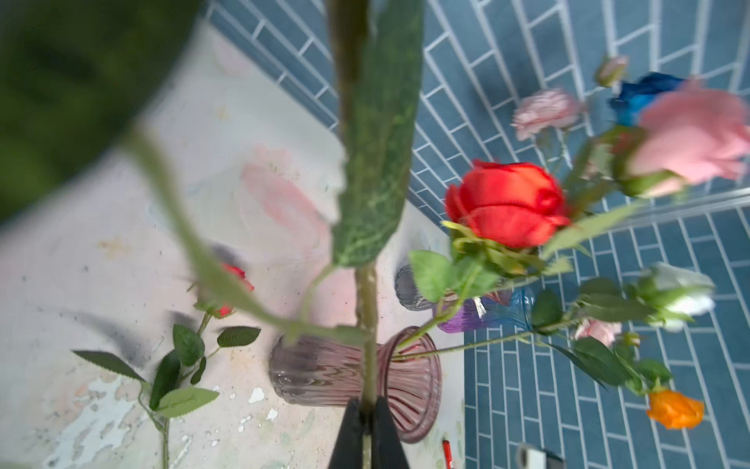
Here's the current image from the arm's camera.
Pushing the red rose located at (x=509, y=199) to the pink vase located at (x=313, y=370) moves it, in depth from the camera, farther
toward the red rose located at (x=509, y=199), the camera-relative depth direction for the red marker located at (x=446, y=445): closer
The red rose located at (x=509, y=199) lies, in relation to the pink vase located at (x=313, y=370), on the right side of it in the image.
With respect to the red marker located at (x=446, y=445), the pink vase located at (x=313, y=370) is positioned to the left in the frame.
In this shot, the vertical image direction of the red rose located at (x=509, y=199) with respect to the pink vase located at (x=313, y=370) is up.
